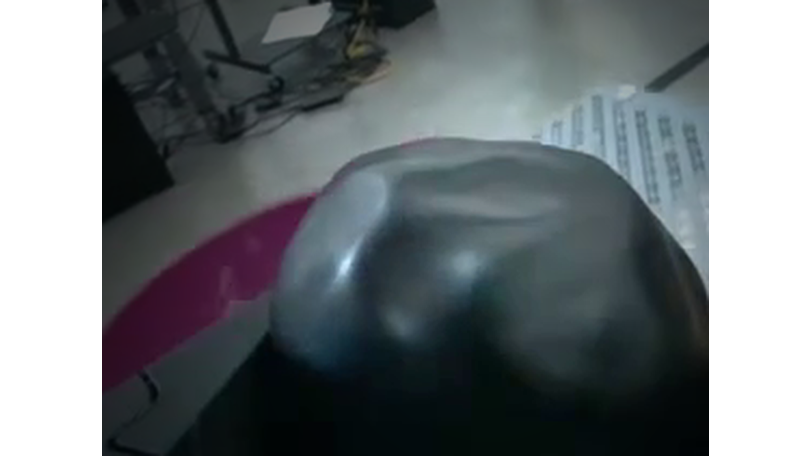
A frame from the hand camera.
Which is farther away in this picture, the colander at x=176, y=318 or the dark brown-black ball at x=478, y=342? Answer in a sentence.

The colander is more distant.

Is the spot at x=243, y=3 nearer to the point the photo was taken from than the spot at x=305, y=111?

No

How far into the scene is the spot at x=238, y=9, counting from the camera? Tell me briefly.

Maybe 4058 mm.

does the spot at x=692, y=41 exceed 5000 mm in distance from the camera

No

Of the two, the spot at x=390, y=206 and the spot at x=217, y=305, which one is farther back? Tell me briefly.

The spot at x=217, y=305, by depth.

